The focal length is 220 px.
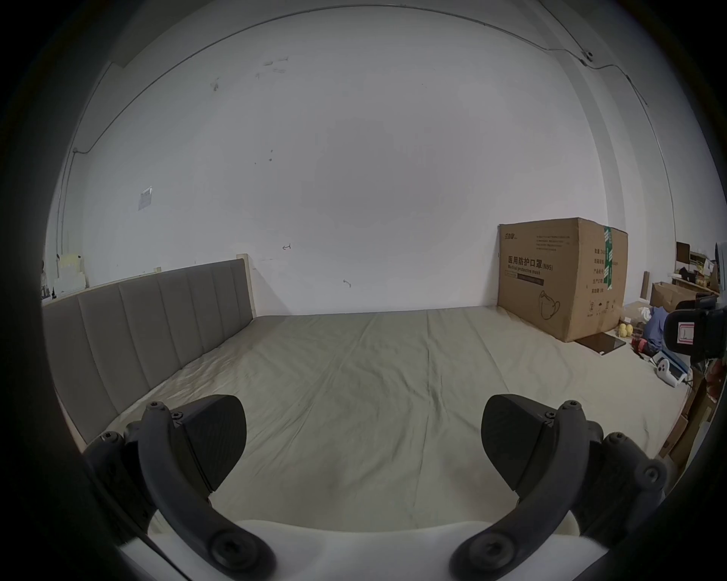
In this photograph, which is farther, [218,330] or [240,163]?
[240,163]

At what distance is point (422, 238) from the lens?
1.11 m

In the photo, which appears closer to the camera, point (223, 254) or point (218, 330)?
point (218, 330)

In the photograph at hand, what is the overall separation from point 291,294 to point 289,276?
0.10 m

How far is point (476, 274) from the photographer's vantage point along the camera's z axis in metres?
1.14

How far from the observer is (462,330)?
0.83m

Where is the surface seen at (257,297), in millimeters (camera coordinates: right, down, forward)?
(-645, 37, 1200)

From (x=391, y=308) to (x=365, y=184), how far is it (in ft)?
2.28

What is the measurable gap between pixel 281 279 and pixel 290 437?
3.148ft

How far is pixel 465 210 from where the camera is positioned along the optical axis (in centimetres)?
106.1

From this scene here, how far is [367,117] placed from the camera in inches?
37.72

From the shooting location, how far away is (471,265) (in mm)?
1129

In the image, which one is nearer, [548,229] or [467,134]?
[548,229]

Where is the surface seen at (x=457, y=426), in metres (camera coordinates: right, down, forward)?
(0.191, 0.277, 0.357)

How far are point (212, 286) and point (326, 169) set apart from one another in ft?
2.73

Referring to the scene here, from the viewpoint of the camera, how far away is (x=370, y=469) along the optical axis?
284 millimetres

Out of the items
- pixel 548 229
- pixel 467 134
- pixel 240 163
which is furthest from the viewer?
pixel 240 163

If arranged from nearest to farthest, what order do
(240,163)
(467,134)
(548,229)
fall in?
(548,229) → (467,134) → (240,163)

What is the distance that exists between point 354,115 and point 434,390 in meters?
1.36

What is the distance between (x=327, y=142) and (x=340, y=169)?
19.7 centimetres

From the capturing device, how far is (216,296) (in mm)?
829

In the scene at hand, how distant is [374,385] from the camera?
0.53 meters

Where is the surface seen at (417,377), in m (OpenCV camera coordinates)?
(0.146, 0.237, 0.550)
